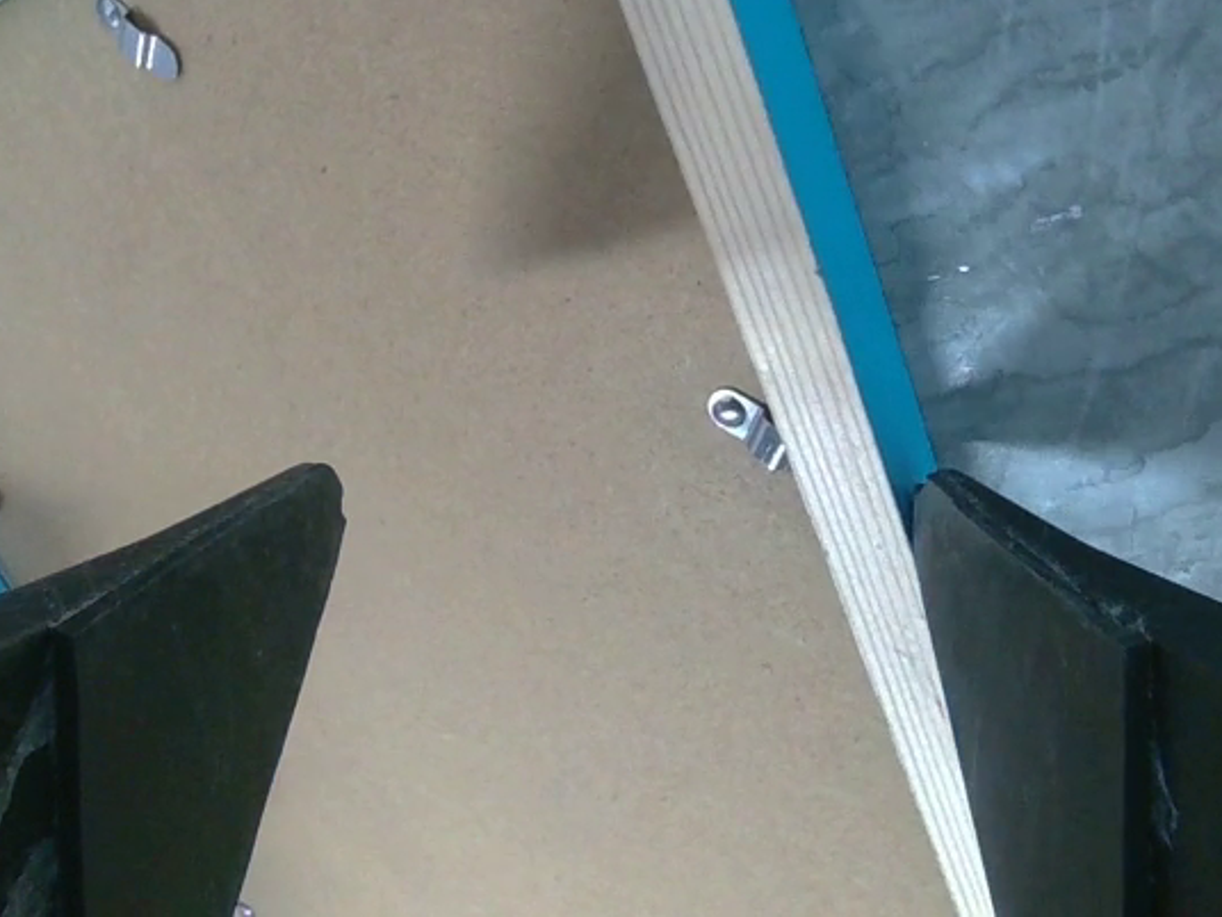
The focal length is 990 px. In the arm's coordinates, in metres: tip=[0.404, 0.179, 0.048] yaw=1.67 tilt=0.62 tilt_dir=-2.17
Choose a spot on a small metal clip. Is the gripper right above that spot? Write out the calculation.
Small metal clip: pixel (144, 49)
Where the gripper would land: (704, 411)
Gap right in the image ≈ -0.119 m
Gap up in the image ≈ 0.052 m
Image right, in the arm's axes = (cos(yaw), sin(yaw)) = (cos(1.67), sin(1.67)) = (-0.099, 0.995)
Image up, in the arm's axes = (-sin(yaw), cos(yaw)) = (-0.995, -0.099)
Move = gap right * image right + gap up * image up = -0.119 * (-0.099, 0.995) + 0.052 * (-0.995, -0.099) = (-0.040, -0.124) m
New position = tip + move = (0.404, 0.179) + (-0.040, -0.124) = (0.364, 0.055) m
Length of the move = sqrt((-0.040)^2 + (-0.124)^2) = 0.130 m
Lined up (within 0.02 m)? 0.130 >= 0.02, so no
